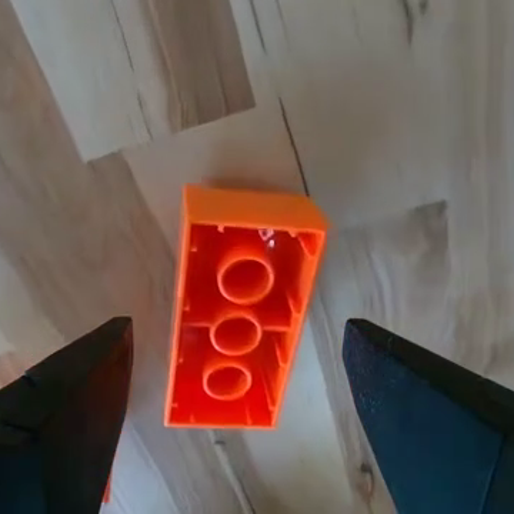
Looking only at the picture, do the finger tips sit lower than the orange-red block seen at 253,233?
yes
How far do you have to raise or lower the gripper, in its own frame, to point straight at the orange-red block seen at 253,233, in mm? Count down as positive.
-25
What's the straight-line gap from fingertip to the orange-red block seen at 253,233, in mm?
26
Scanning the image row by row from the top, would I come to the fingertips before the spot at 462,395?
yes
